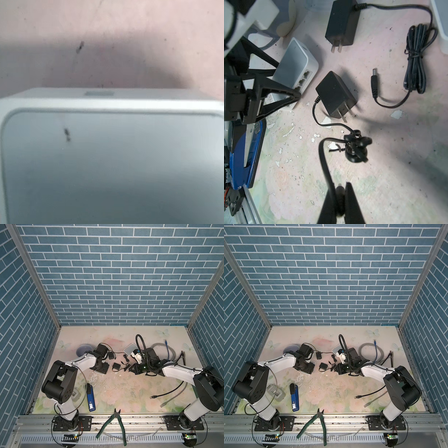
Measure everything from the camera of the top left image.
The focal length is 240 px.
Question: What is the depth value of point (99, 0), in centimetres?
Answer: 9 centimetres or so.

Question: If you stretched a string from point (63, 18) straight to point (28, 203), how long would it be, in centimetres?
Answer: Roughly 6 centimetres.

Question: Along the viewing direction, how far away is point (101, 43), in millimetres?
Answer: That's 94 millimetres.

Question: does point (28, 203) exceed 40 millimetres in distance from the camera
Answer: yep

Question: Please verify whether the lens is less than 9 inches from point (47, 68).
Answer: yep

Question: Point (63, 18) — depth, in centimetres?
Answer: Roughly 9 centimetres from the viewpoint.

